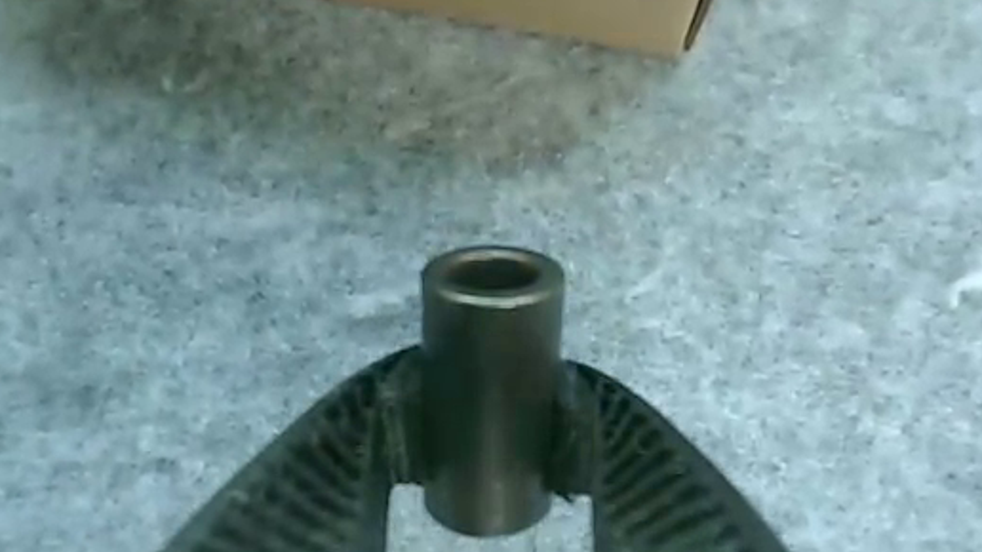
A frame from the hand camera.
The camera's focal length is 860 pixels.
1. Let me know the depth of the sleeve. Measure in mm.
109
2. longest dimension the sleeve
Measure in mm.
39
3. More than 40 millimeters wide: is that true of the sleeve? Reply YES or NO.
NO
